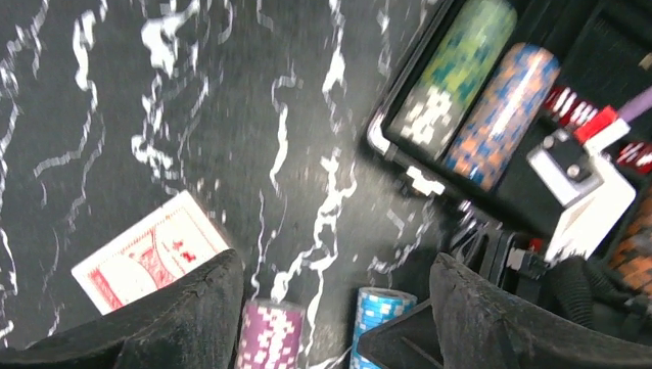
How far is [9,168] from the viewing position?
0.308 meters

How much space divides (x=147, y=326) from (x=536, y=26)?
0.350 metres

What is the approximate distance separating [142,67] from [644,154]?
0.368 m

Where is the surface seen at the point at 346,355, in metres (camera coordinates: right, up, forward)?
(0.015, -0.124, 0.314)

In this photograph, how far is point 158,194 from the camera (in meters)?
0.314

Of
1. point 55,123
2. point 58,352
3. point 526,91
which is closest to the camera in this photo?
point 58,352

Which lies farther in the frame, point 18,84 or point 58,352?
point 18,84

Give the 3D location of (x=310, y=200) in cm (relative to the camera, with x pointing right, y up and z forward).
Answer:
(-1.1, -1.2, 32.2)

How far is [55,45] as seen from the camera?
12.49 inches

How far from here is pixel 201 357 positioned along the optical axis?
10.7 cm

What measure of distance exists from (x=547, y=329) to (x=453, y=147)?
227 millimetres

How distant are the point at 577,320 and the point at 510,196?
5.91 inches

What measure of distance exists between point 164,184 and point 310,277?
12.2 centimetres

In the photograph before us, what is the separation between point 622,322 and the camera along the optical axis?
0.613ft

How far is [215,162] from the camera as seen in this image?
12.55 inches

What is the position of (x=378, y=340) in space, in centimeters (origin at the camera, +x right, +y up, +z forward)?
(3.2, -9.6, 26.4)

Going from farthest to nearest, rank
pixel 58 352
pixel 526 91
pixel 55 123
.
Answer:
pixel 55 123 → pixel 526 91 → pixel 58 352

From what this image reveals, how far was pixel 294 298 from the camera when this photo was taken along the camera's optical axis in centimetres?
31.5

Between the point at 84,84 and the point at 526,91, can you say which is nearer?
the point at 526,91

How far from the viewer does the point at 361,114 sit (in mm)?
330

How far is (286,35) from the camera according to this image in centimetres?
33.1

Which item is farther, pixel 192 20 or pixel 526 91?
pixel 192 20

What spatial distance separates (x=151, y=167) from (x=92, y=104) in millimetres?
59
